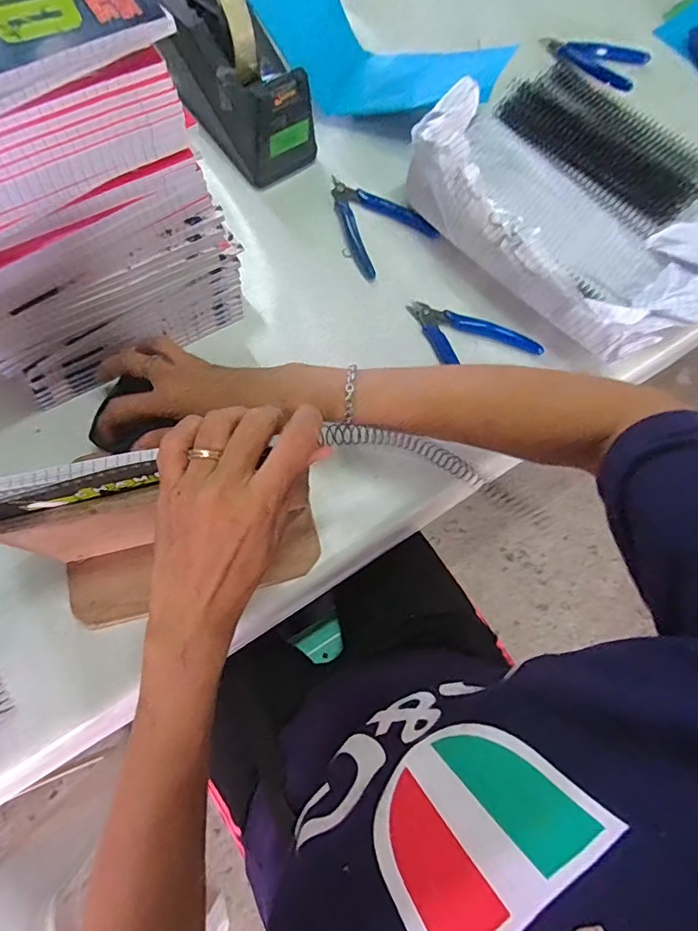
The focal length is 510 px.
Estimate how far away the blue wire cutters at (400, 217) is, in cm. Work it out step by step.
Edges: (332, 177), (439, 237)
Physical size ≈ 12.4 cm
Apparent size = √((439 − 332)² + (237 − 177)²) = 123 px
Depth = focal length × physical size ÷ apparent size = 510 × 12.4 ÷ 123 = 51.4 cm
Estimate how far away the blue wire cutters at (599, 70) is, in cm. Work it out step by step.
Edges: (545, 43), (647, 63)
Physical size ≈ 11.9 cm
Apparent size = √((647 − 545)² + (63 − 43)²) = 104 px
Depth = focal length × physical size ÷ apparent size = 510 × 11.9 ÷ 104 = 58.4 cm
